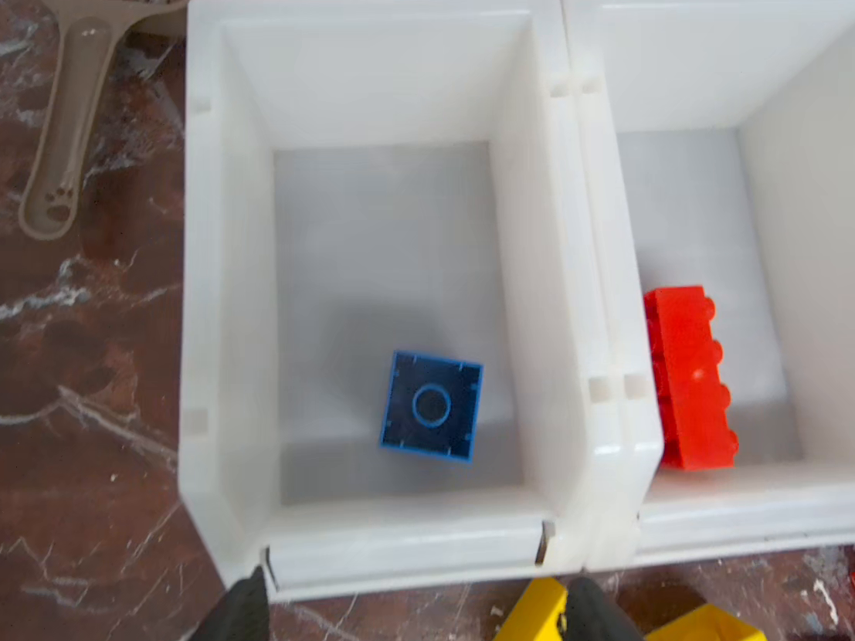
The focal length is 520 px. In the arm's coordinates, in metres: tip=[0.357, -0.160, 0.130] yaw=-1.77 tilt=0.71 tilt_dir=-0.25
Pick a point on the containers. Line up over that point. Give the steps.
Containers: at (574, 52)
Where the gripper would land: (398, 538)
Offset right in the picture ≈ 0.055 m
Offset up in the picture ≈ 0.142 m
Picture right, in the arm's axes = (cos(yaw), sin(yaw)) = (cos(-1.77), sin(-1.77)) = (-0.198, -0.980)
Picture up, in the arm's axes = (-sin(yaw), cos(yaw)) = (0.980, -0.198)
Move = offset right × picture right + offset up × picture up = 0.055 × (-0.198, -0.980) + 0.142 × (0.980, -0.198) = (0.128, -0.082) m
Target = tip + move = (0.357, -0.160) + (0.128, -0.082) = (0.485, -0.242) m
Length of the move = √(0.128² + (-0.082)²) = 0.152 m
Lined up before the move (within 0.02 m)? 0.152 ≥ 0.02, so no
